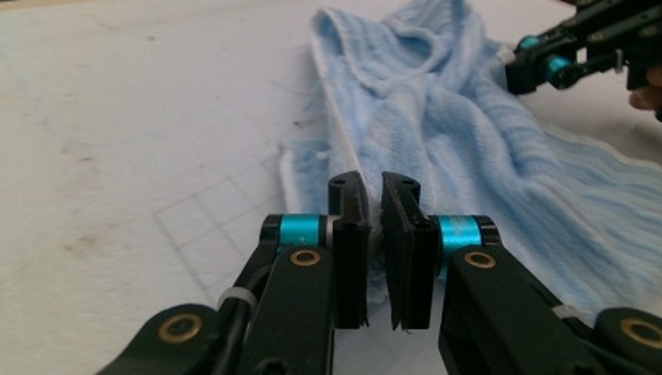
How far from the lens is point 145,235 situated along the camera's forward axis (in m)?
0.156

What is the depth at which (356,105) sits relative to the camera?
0.211 metres

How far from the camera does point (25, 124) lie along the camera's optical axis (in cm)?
19.6

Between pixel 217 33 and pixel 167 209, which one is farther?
pixel 217 33

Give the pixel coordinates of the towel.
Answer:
[480, 144]

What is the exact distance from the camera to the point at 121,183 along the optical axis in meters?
0.175

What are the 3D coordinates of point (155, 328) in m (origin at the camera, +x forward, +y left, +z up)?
(0.055, 0.027, -0.022)

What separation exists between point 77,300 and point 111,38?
226mm

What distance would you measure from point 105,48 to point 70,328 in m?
0.220

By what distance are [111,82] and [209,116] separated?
7.5cm

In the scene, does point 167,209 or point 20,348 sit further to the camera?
point 167,209

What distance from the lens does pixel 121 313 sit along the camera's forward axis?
0.132 metres

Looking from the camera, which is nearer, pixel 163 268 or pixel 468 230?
pixel 468 230

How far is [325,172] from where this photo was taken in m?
0.189

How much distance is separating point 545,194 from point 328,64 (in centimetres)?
16.5

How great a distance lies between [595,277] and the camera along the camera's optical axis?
0.135 m

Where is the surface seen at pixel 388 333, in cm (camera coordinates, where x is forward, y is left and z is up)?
(13.7, -2.3, -5.7)

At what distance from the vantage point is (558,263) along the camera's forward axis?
142 mm
